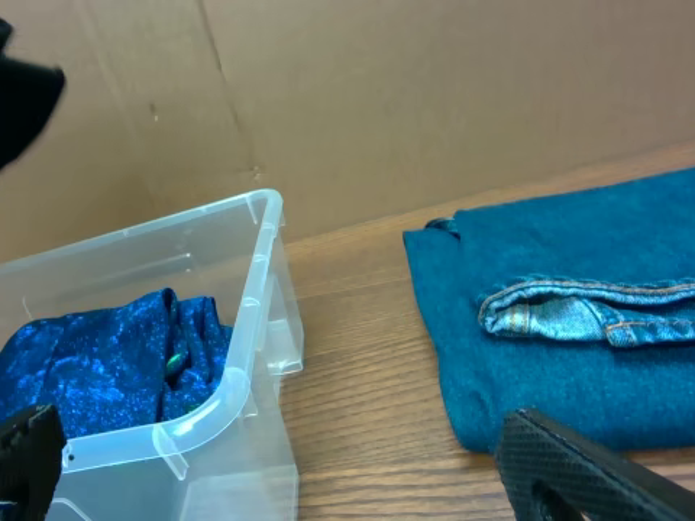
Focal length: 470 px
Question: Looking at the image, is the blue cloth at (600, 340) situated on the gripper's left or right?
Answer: Confirmed: right.

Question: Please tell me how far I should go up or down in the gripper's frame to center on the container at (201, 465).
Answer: The up/down move of the end effector in its own frame that lines it up with the container at (201, 465) is 88 mm down.

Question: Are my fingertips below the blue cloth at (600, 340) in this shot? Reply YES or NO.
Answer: YES.

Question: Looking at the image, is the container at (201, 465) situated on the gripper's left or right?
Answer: Confirmed: left.

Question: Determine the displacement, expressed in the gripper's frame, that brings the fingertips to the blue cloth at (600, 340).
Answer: It's 184 mm right, 83 mm down and 154 mm forward in the gripper's frame.

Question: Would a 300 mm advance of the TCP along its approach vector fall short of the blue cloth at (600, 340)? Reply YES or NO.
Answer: NO

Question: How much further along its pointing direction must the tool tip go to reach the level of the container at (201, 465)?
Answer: 69 mm along the approach axis.

